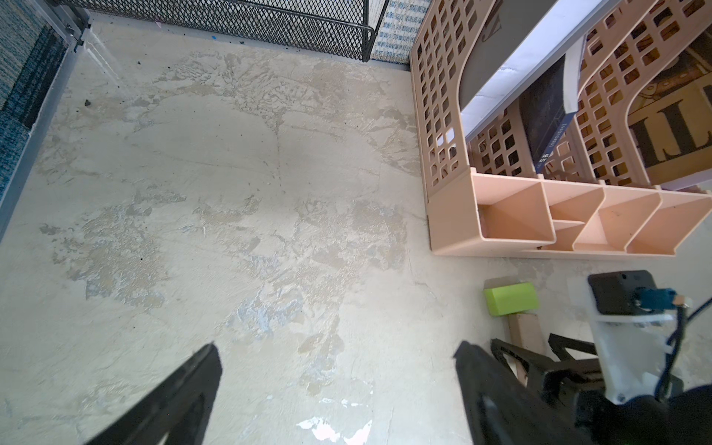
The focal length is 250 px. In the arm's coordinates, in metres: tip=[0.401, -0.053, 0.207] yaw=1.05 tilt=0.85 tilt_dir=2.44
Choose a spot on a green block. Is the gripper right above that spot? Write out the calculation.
Green block: pixel (513, 299)
Spot straight below the gripper: (313, 333)
Error right in the image ≈ 0.237 m
Error up in the image ≈ 0.032 m
Image right, in the arm's axes = (cos(yaw), sin(yaw)) = (cos(1.05), sin(1.05)) = (0.498, 0.867)
Image up, in the arm's axes = (-sin(yaw), cos(yaw)) = (-0.867, 0.498)
Move = error right · image right + error up · image up = 0.237 · (0.498, 0.867) + 0.032 · (-0.867, 0.498) = (0.090, 0.221) m
Goal = tip + move = (0.401, -0.053) + (0.090, 0.221) = (0.491, 0.168) m
Length of the move = √(0.090² + 0.221²) = 0.239 m
Lined up (within 0.02 m)? 0.239 ≥ 0.02, so no
